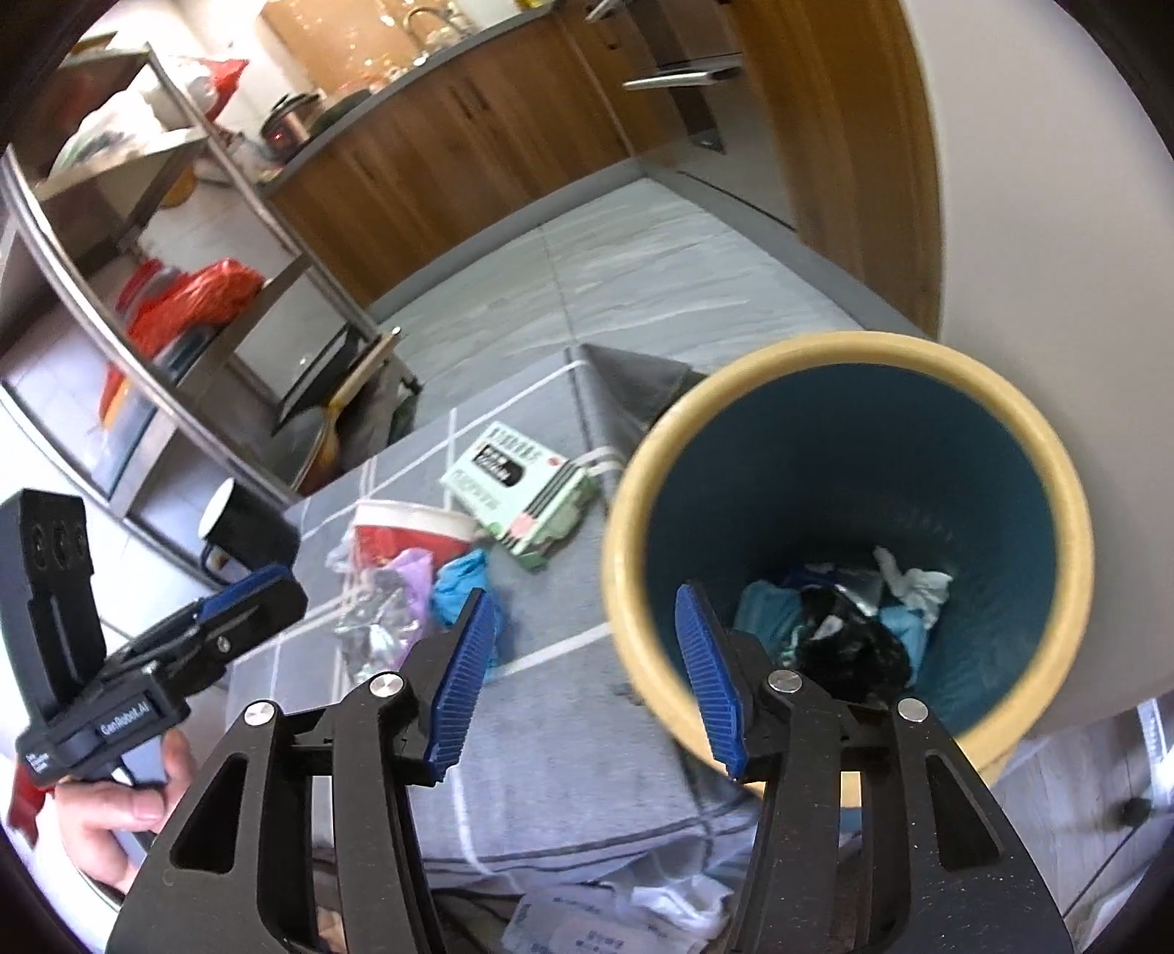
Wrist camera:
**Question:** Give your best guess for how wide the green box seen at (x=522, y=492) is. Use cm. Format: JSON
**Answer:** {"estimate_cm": 7.3}

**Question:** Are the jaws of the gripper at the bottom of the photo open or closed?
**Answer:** Open

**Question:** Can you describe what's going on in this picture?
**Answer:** A gripper is held over a table with a grey cloth and some litter on it, beside a bin holding some rubbish, while a hand holds another gripper near a dark mug, with a kitchen in the background.

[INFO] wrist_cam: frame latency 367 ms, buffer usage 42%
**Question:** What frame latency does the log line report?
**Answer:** The log line reports a frame latency of 367 ms.

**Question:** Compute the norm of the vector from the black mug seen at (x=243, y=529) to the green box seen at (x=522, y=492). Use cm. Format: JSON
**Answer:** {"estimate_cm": 34.8}

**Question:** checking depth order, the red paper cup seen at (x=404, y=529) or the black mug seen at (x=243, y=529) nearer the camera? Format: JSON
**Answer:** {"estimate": "red paper cup"}

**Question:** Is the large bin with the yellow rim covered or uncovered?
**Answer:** Uncovered, open at the top

